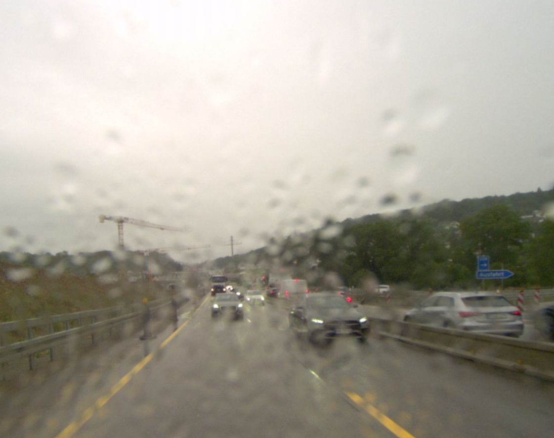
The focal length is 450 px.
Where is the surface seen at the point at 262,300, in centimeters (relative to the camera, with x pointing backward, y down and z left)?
(-4346, 790, 166)

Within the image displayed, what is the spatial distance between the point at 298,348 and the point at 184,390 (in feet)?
19.2

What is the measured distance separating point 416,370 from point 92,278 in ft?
141

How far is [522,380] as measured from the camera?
26.7 ft

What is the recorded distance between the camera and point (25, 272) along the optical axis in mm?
29740

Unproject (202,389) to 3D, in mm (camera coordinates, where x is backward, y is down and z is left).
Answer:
(-7392, 2958, 1319)

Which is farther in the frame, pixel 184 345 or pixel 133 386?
pixel 184 345

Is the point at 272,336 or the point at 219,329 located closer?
the point at 272,336

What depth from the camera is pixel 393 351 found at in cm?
1202

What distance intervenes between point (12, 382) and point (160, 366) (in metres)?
3.20

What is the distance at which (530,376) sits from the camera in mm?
7848

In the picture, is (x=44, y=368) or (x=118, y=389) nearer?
(x=118, y=389)

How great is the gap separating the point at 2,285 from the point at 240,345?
17132 mm

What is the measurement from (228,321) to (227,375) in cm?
1508

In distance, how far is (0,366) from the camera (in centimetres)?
711

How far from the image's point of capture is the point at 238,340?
1489 cm

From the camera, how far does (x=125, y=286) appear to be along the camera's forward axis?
5647 cm

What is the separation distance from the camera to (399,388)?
24.5ft

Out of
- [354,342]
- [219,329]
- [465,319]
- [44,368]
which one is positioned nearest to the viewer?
[44,368]

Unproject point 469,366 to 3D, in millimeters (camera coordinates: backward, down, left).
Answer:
(-9590, 3111, -3961)

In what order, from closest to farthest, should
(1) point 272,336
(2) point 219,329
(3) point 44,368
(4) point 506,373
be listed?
1. (4) point 506,373
2. (3) point 44,368
3. (1) point 272,336
4. (2) point 219,329

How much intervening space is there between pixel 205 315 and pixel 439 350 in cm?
2123

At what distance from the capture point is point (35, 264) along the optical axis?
3386cm
